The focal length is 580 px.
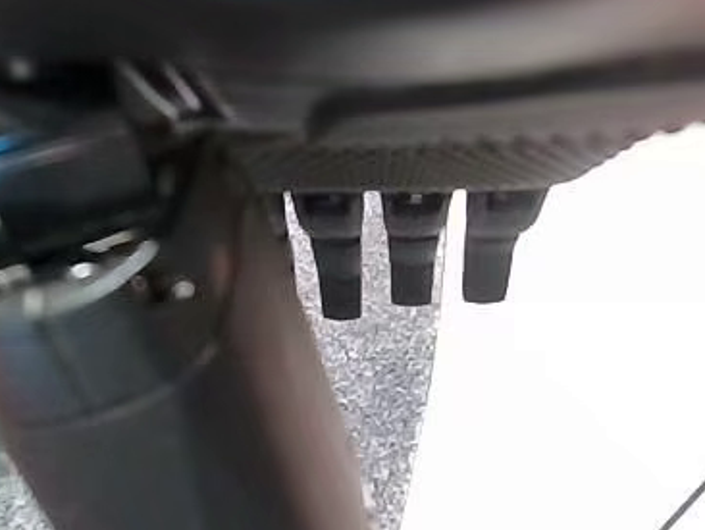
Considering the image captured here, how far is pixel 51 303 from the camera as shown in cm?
5.0

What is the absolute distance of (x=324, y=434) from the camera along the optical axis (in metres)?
0.07

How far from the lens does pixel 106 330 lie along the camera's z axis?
5.2 centimetres

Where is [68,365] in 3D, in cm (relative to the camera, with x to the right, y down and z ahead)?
(-2.5, 0.9, 5.1)

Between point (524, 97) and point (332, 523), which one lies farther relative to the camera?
point (332, 523)

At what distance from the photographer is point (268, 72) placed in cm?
4.9

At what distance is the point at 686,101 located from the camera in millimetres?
52

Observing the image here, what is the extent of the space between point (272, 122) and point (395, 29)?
1.4cm

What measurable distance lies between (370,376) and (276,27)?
41.9 cm

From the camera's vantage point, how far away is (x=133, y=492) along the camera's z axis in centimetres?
5.7

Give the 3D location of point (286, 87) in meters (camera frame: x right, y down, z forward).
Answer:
(-0.005, -0.014, 0.050)

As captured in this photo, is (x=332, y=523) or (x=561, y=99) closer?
(x=561, y=99)

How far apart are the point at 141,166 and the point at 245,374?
0.073 feet

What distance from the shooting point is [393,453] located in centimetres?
42.0

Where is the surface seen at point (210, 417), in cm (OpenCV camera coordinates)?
(-1.4, 1.5, 5.7)

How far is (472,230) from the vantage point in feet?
0.41

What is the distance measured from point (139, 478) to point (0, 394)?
0.01m

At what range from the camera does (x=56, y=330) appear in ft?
0.17
